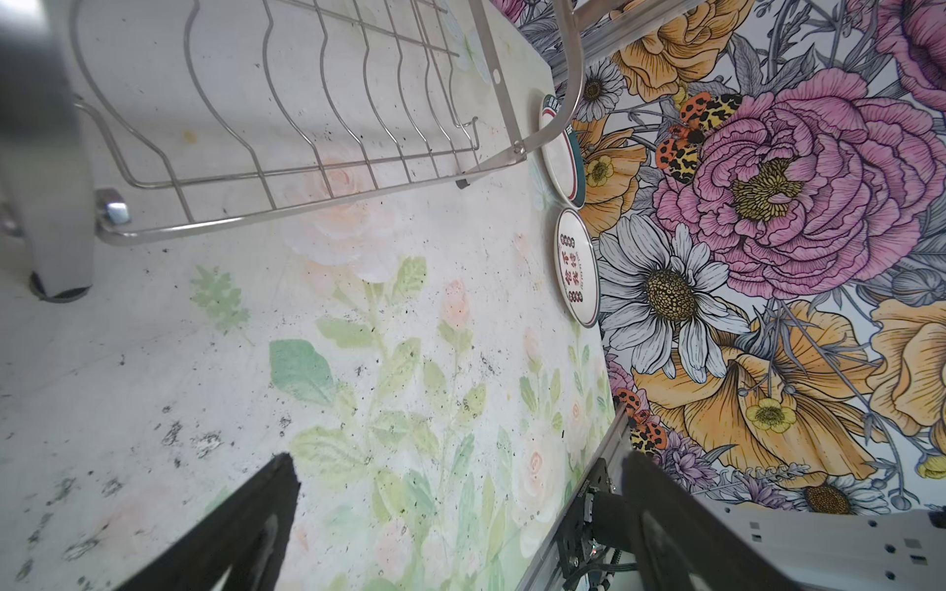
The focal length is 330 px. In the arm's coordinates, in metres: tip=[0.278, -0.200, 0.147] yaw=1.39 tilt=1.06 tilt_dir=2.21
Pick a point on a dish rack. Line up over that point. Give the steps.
Dish rack: pixel (307, 138)
Going straight down, the gripper lands at: (262, 423)
Error right in the picture ~ 0.008 m
Error up in the picture ~ 0.173 m
Picture right, in the arm's axes = (cos(yaw), sin(yaw)) = (cos(1.39), sin(1.39)) = (0.180, 0.984)
Picture up, in the arm's axes = (-sin(yaw), cos(yaw)) = (-0.984, 0.180)
Move = error right * picture right + error up * picture up = 0.008 * (0.180, 0.984) + 0.173 * (-0.984, 0.180) = (-0.169, 0.039) m
Target = tip + move = (0.278, -0.200) + (-0.169, 0.039) = (0.109, -0.161) m
Distance to move = sqrt((-0.169)**2 + 0.039**2) = 0.173 m
Lined up before moving (within 0.02 m)? 0.173 >= 0.02, so no
